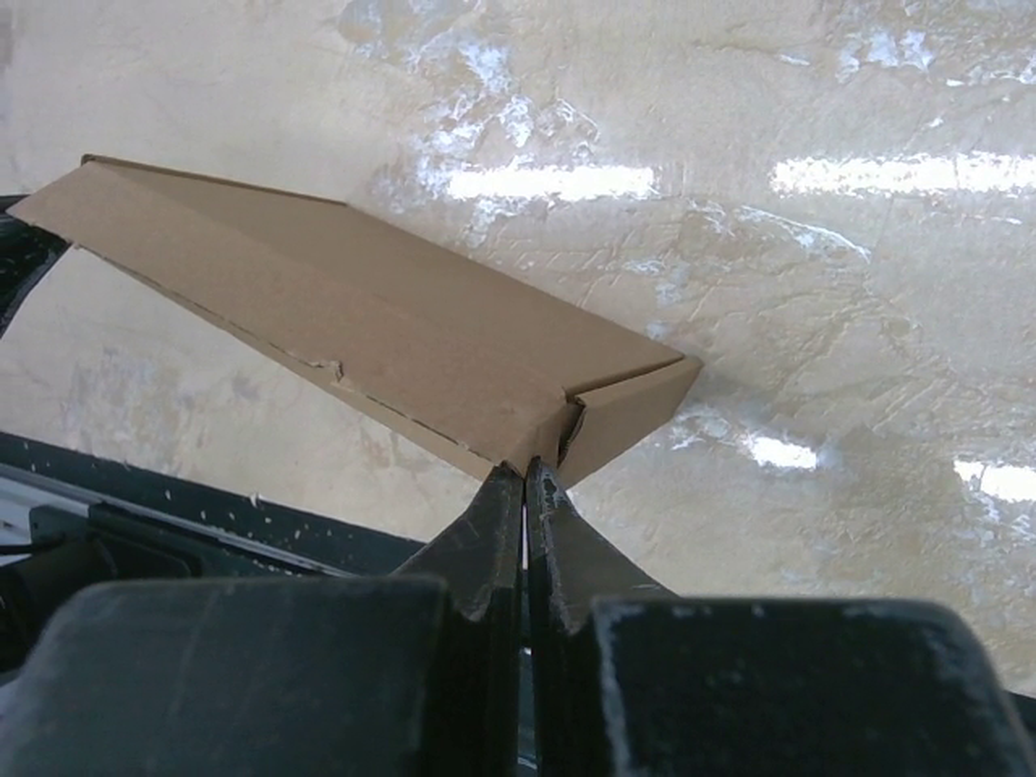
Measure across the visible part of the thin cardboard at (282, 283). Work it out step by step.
Actual size ≈ 21.6 cm
Opposite edges: (56, 183), (636, 440)
Apparent size = sqrt((636 - 56)^2 + (440 - 183)^2) = 634 px
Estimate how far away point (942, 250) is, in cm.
22.0
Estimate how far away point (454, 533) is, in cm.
9.9
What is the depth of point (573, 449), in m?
0.173
